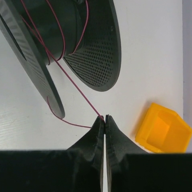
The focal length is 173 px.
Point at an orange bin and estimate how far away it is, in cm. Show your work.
Position in the image: (163, 130)
Edges: (138, 120), (189, 142)
Size in pixels = √((189 − 138)² + (142 − 120)²) = 56 px
Actual size ≈ 17.2 cm
Distance = focal length × actual size / size in pixels = 173 × 17.2 / 56 = 53.1 cm
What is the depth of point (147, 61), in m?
0.492
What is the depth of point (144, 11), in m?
0.460
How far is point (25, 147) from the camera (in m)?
0.321
